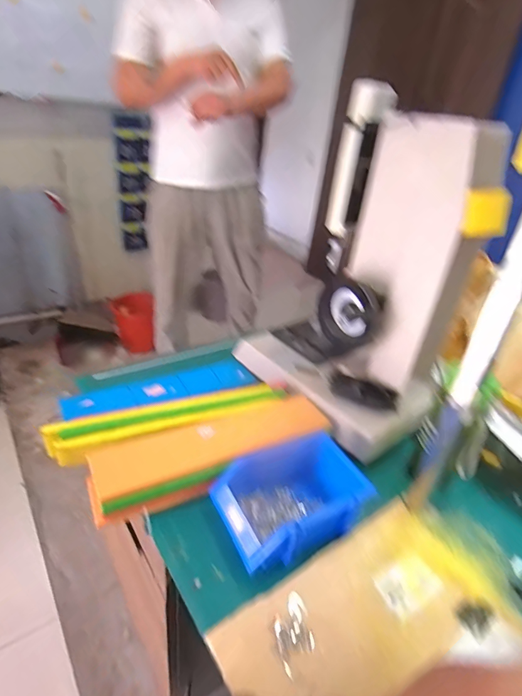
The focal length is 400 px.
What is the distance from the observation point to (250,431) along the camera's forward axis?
627 mm

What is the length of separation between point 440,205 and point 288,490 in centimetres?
44.9

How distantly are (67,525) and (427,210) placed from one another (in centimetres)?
140.5

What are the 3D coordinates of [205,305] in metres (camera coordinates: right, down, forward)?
(-0.349, -0.266, 2.539)

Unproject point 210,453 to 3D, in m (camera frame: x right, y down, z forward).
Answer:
(-0.075, 0.156, 0.597)

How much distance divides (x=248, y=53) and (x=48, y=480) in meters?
1.636

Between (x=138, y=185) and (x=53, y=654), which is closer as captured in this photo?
(x=53, y=654)

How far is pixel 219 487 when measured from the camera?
0.542m

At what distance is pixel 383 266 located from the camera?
662mm

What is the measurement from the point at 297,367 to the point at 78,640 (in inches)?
38.33

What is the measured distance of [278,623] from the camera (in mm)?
442

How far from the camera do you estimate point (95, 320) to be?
2366mm

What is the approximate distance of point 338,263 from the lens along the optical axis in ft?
2.448

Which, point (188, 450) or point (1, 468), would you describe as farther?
point (1, 468)

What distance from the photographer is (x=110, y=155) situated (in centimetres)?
227.5

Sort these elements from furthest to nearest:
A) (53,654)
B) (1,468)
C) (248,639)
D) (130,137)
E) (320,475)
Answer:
(130,137)
(1,468)
(53,654)
(320,475)
(248,639)

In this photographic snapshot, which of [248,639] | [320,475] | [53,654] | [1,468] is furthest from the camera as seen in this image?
[1,468]

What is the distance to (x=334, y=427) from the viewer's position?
2.143 ft

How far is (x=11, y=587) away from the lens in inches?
43.93

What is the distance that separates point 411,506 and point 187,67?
4.471 feet

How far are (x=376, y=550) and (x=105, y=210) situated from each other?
2390mm

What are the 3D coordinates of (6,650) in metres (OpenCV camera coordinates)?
(-0.631, 0.751, 1.001)

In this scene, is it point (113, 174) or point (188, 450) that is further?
point (113, 174)
